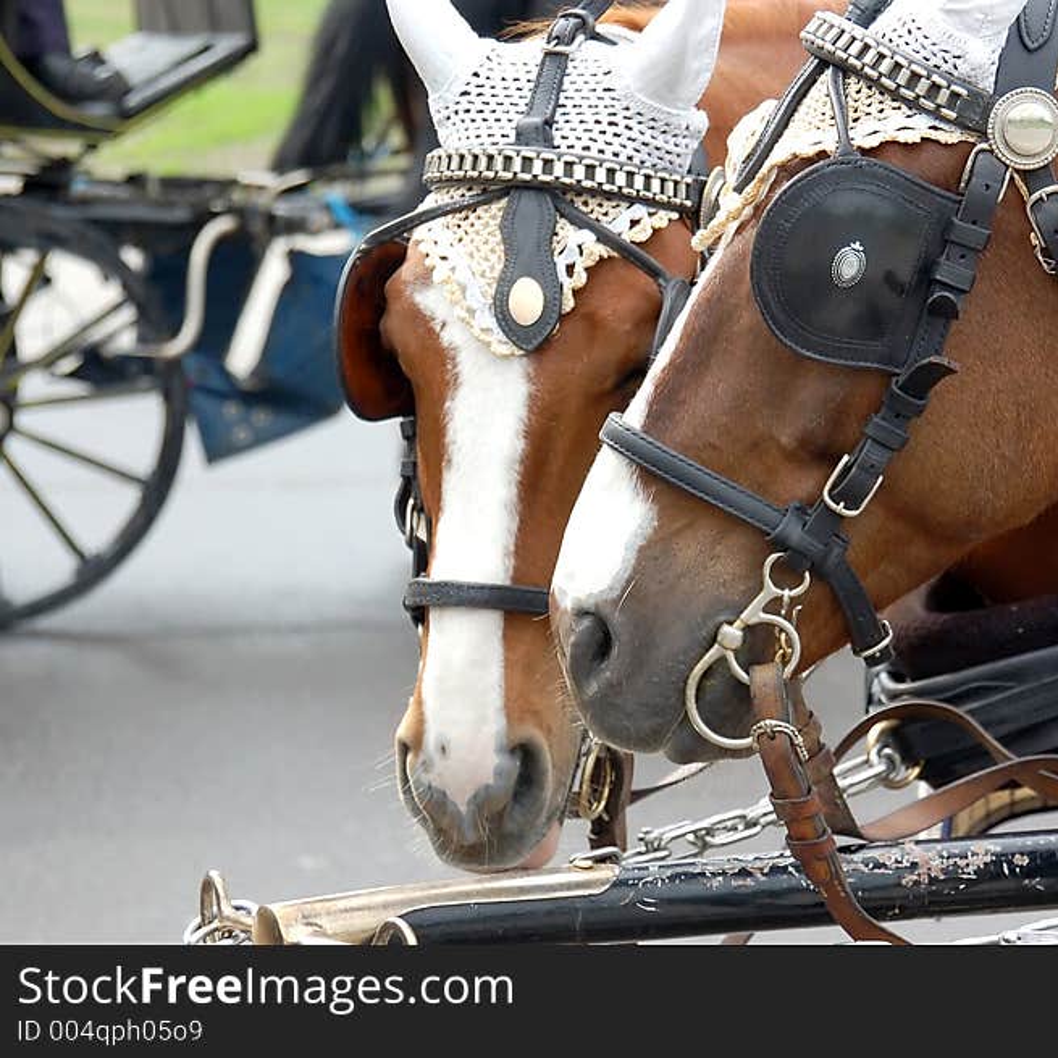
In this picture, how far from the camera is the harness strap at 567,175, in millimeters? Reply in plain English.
Along the camera's viewing axis, the harness strap at 567,175 is 2306mm out.
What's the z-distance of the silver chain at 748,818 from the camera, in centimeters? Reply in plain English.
From where the picture was taken, the silver chain at 748,818 is about 249.2cm away.
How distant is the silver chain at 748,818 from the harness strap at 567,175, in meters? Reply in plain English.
A straight line from the harness strap at 567,175 to the silver chain at 748,818 would be 0.588m long.
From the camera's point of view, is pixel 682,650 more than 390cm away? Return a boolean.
false
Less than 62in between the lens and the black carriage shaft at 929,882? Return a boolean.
false
